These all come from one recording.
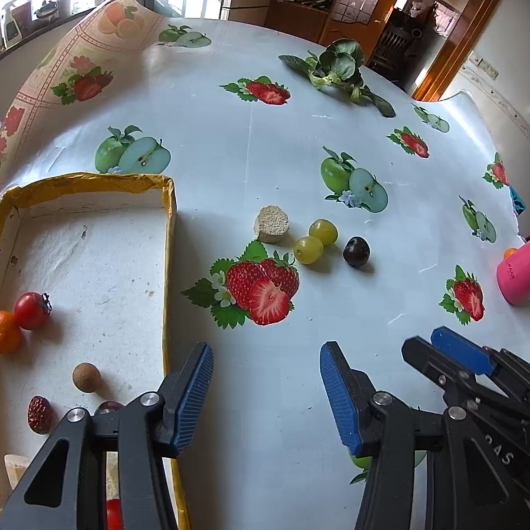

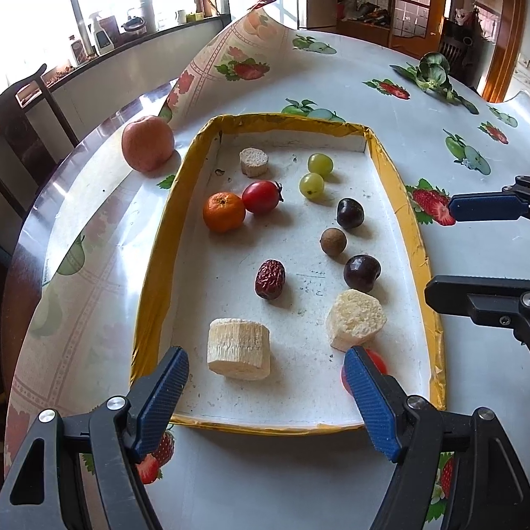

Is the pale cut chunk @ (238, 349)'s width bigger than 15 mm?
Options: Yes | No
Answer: Yes
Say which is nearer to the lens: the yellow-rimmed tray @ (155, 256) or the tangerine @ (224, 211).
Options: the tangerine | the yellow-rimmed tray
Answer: the yellow-rimmed tray
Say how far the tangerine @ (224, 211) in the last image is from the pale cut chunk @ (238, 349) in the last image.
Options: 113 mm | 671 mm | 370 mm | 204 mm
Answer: 113 mm
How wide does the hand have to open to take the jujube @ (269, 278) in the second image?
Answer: 20 mm
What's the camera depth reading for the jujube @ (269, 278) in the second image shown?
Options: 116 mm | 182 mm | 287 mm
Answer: 182 mm
